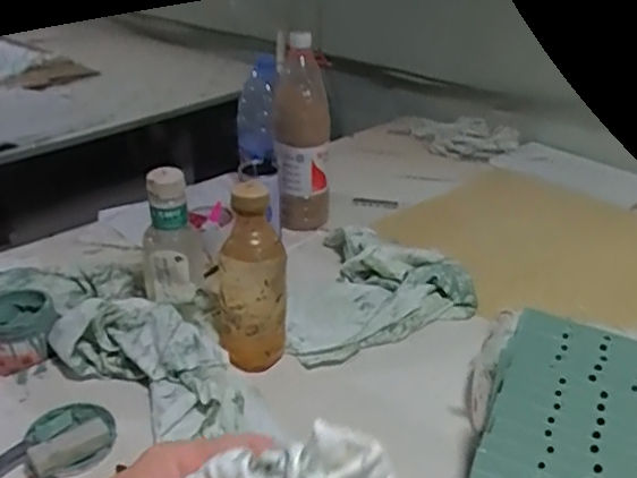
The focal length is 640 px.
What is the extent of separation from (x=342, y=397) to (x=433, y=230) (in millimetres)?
390

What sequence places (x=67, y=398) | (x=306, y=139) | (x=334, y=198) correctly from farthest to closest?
(x=334, y=198) → (x=306, y=139) → (x=67, y=398)

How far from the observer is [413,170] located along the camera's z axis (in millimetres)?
1312

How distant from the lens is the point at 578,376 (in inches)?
20.60

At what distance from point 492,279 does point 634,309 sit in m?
0.193

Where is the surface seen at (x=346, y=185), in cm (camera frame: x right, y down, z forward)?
(4.9, -9.4, 112.7)

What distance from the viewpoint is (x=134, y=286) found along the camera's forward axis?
857 millimetres

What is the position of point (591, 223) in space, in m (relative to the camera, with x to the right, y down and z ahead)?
(0.397, -0.022, 0.938)

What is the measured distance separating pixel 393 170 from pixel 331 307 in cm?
53.3

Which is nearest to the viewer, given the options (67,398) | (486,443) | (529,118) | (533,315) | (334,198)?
(486,443)

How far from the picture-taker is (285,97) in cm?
94.9

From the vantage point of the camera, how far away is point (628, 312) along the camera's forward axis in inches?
34.28

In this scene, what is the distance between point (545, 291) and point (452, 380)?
0.243 meters

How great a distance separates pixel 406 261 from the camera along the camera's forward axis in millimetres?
865

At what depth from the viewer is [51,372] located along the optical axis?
0.723m

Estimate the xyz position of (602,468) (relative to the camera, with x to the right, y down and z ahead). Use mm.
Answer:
(195, 158, 443)

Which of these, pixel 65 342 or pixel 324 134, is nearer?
pixel 65 342

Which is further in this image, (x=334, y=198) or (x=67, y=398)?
(x=334, y=198)

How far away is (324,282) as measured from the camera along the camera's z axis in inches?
34.16

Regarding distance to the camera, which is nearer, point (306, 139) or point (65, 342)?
point (65, 342)

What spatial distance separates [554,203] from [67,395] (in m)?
0.724

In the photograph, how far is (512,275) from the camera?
956 millimetres
